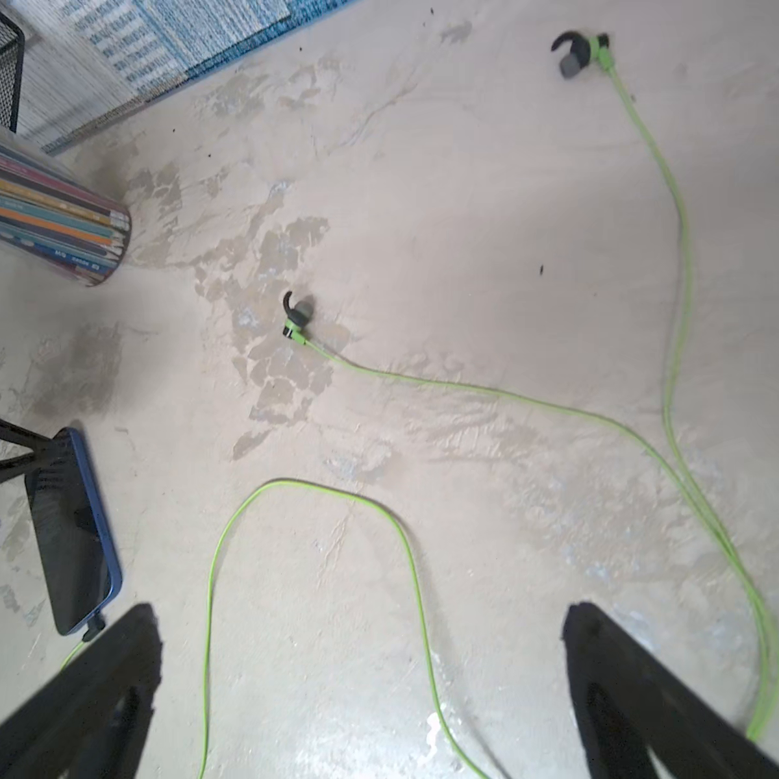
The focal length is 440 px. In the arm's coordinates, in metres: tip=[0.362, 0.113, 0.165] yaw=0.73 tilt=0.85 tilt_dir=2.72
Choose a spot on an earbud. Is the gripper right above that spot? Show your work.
Earbud: pixel (575, 60)
Going straight down, the gripper lands at: (489, 576)
Error right in the image ~ 0.075 m
Error up in the image ~ 0.268 m
Image right, in the arm's axes = (cos(yaw), sin(yaw)) = (cos(0.73), sin(0.73)) = (0.745, 0.667)
Image up, in the arm's axes = (-sin(yaw), cos(yaw)) = (-0.667, 0.745)
Move = error right * image right + error up * image up = 0.075 * (0.745, 0.667) + 0.268 * (-0.667, 0.745) = (-0.123, 0.250) m
Target = tip + move = (0.362, 0.113) + (-0.123, 0.250) = (0.239, 0.363) m
Distance to move = sqrt((-0.123)**2 + 0.250**2) = 0.279 m
Lined up (within 0.02 m)? 0.279 >= 0.02, so no
